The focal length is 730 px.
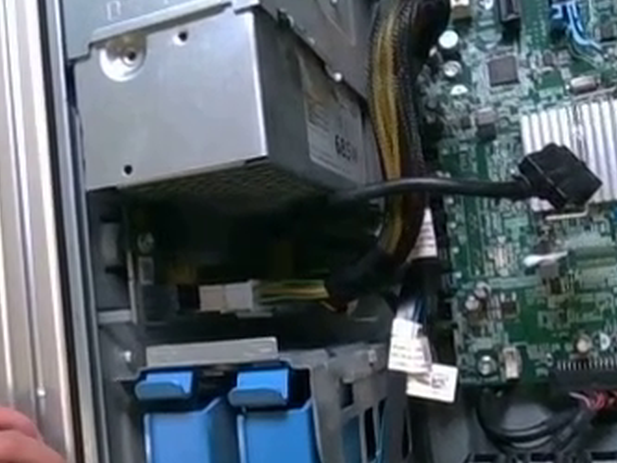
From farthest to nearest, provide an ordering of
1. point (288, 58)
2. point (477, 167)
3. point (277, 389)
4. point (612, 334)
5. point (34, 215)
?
point (34, 215)
point (477, 167)
point (612, 334)
point (288, 58)
point (277, 389)

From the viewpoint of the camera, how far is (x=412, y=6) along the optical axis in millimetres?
268

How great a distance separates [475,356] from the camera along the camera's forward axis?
1.082 ft

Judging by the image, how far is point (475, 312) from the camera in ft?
1.084

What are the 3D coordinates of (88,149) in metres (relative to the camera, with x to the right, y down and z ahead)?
(-0.070, -0.026, 0.228)

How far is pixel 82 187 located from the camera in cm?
23.2

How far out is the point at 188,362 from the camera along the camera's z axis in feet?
0.731

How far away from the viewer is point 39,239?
0.441 metres

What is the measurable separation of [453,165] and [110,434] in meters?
0.196

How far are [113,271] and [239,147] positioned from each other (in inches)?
2.70

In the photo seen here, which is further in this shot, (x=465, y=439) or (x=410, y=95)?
(x=465, y=439)

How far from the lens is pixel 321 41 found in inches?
10.66

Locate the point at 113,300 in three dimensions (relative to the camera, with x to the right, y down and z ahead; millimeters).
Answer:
(-66, 24, 242)

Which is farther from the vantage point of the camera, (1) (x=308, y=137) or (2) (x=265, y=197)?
(2) (x=265, y=197)

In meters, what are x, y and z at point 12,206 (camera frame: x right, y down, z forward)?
(-0.189, -0.016, 0.450)

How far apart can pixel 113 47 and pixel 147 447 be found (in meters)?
0.127

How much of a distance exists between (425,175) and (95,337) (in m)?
0.130

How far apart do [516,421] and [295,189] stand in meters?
0.156

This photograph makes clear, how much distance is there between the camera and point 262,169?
0.222 metres

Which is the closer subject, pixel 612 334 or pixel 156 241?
pixel 156 241

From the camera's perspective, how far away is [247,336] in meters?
0.291

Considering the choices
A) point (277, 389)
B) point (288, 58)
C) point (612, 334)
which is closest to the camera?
point (277, 389)

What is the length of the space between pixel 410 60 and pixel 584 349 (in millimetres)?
141
